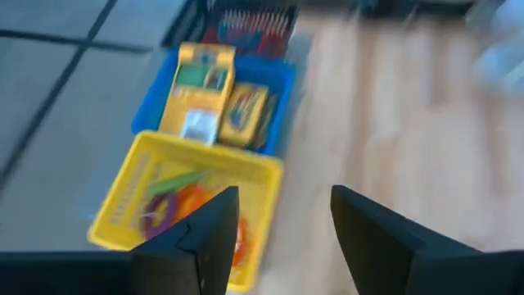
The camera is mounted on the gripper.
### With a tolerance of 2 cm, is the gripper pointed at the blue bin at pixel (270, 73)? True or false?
False.

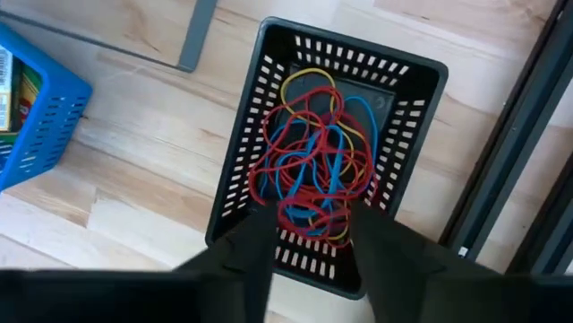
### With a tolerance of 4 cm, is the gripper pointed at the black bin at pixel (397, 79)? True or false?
False.

